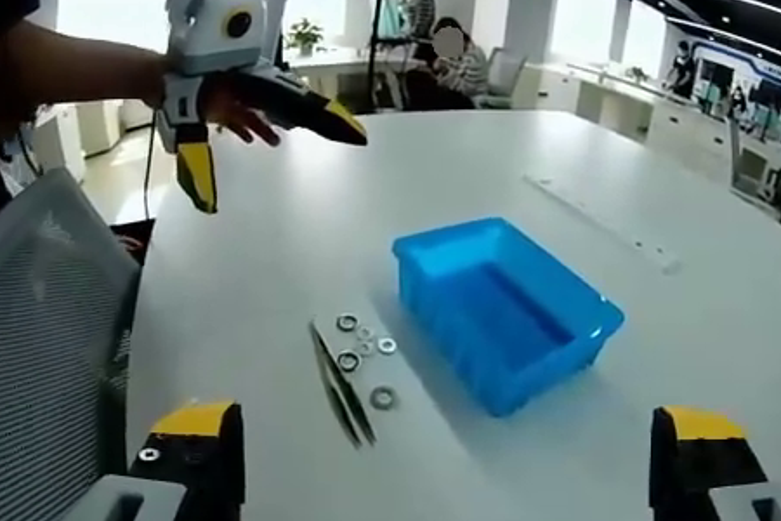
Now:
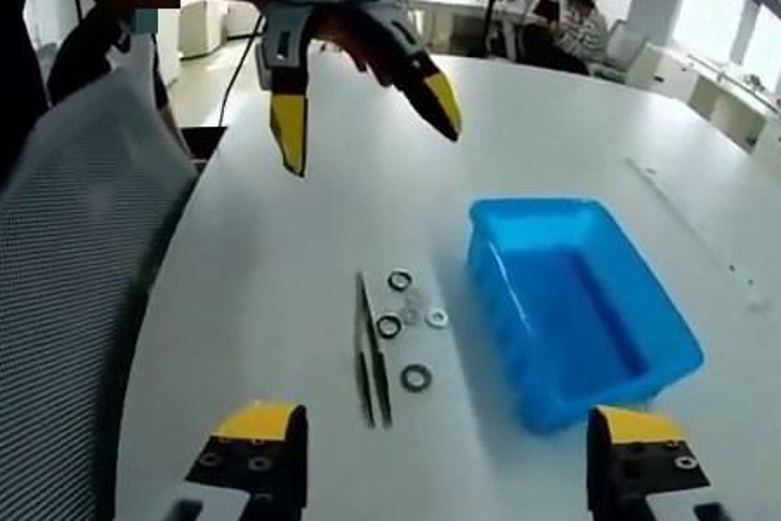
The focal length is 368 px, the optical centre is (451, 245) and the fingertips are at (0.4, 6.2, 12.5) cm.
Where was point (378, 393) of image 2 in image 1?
[356, 417]
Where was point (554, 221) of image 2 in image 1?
[467, 243]
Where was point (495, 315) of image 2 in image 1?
[435, 330]
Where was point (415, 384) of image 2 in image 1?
[384, 403]
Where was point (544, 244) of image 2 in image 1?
[463, 264]
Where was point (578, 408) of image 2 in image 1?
[527, 385]
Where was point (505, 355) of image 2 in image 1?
[453, 361]
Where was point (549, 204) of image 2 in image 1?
[459, 229]
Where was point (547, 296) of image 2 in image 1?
[476, 304]
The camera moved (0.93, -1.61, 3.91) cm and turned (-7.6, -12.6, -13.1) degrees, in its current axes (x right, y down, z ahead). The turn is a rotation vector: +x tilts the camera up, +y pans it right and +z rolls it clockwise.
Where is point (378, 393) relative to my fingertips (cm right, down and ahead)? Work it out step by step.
Match in image 1: (356, 417)
Lens distortion: too large to triangulate
Depth ≈ 20.5 cm
Right of the camera ≈ -4.4 cm
Down from the camera ≈ 8.8 cm
Offset = (right, down, depth) - fingertips = (-4.4, 8.8, 20.5) - (0.4, 6.2, 12.5) = (-4.8, 2.6, 8.0) cm
Would closing now pinch that exact spot? no
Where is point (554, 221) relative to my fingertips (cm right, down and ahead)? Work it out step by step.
Match in image 1: (467, 243)
Lens distortion: too large to triangulate
Depth ≈ 29.8 cm
Right of the camera ≈ 8.6 cm
Down from the camera ≈ -2.0 cm
Offset = (right, down, depth) - fingertips = (8.6, -2.0, 29.8) - (0.4, 6.2, 12.5) = (8.2, -8.2, 17.3) cm
Would closing now pinch that exact spot? no
